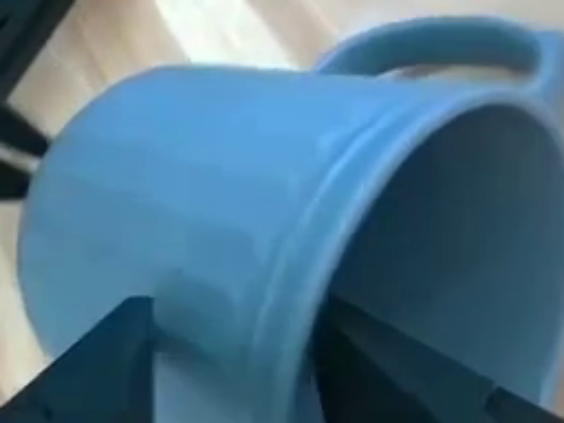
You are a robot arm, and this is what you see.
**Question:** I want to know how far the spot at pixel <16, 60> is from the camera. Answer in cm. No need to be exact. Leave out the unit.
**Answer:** 31

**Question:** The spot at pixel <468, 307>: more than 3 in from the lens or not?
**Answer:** yes

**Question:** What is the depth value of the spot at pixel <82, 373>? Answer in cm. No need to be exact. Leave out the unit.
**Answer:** 7

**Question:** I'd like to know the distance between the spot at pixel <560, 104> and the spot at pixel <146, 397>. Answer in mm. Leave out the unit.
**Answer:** 116

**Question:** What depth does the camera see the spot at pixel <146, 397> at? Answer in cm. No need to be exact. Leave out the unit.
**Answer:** 9

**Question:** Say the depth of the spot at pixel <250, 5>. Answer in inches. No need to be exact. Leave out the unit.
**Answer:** 9

